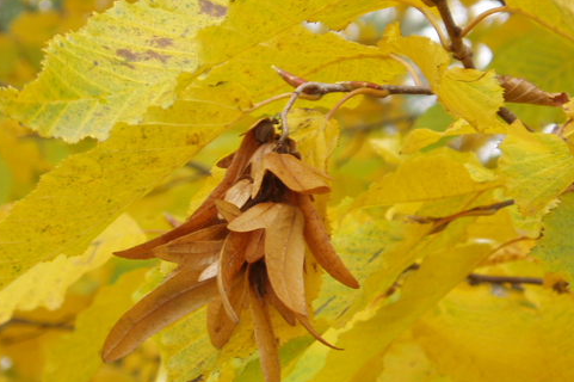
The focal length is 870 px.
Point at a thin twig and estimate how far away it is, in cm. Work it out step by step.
Location: (339, 90)
Opposite edges: (285, 104), (430, 90)
Apparent size = √((430 − 285)² + (104 − 90)²) = 146 px
Real size ≈ 3.0 cm
Depth = focal length × real size / apparent size = 870 × 3.0 / 146 = 17.9 cm
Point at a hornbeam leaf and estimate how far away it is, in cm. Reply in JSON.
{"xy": [96, 190], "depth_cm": 16.6}
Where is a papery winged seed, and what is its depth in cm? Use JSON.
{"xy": [266, 355], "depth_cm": 15.5}
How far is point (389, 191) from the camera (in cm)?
19.8
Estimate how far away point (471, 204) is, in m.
0.213
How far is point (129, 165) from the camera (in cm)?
16.6
